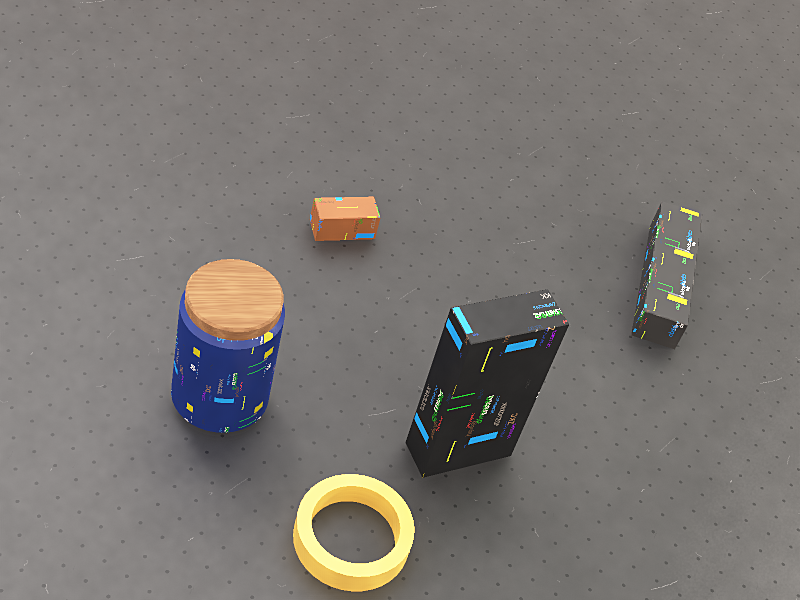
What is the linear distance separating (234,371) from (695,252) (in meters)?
0.554

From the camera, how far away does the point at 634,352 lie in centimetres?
130.7

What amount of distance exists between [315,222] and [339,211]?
0.028m

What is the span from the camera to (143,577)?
103.3cm

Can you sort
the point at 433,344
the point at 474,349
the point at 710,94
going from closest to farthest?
the point at 474,349, the point at 433,344, the point at 710,94

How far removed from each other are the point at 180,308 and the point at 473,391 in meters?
0.255

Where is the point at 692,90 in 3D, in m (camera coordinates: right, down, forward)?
(0.375, -0.268, 1.638)

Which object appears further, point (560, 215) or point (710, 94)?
point (710, 94)

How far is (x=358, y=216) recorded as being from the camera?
131.4 centimetres

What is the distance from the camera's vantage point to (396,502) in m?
1.100

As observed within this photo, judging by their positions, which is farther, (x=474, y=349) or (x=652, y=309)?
(x=652, y=309)

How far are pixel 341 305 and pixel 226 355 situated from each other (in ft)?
0.775

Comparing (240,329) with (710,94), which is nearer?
(240,329)

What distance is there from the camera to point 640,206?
146.4 cm

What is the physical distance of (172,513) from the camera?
107.7 centimetres

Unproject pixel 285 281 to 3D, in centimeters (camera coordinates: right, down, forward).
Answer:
(-11.5, -1.9, 128.0)

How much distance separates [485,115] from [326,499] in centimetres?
59.7

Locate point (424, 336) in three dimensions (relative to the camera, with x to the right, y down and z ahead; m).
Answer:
(0.024, 0.036, 1.266)

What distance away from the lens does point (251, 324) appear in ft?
3.431

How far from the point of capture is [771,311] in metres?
1.388

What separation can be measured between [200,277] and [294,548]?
9.50 inches

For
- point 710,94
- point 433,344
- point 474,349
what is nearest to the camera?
point 474,349

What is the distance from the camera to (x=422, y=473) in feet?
3.769
